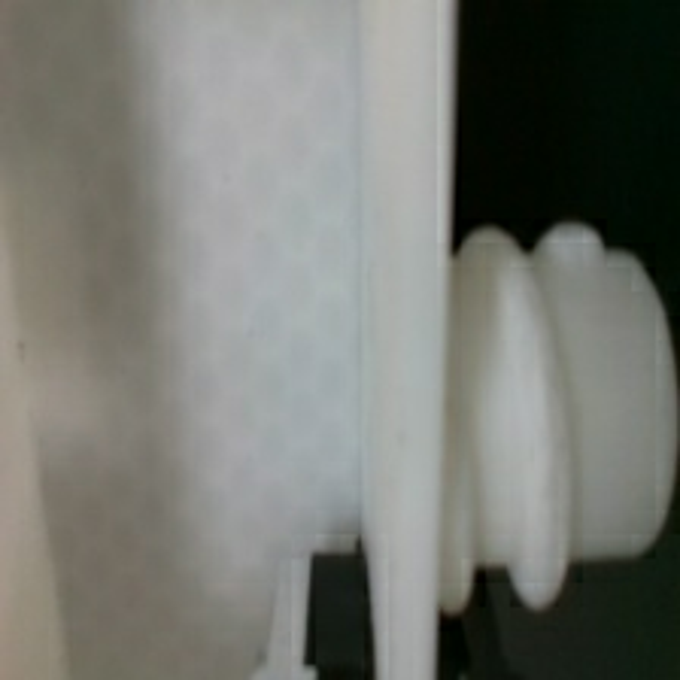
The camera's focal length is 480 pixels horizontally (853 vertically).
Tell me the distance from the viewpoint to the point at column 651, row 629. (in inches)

It's 4.1 in away.

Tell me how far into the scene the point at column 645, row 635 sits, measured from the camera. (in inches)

That's 4.1 in.

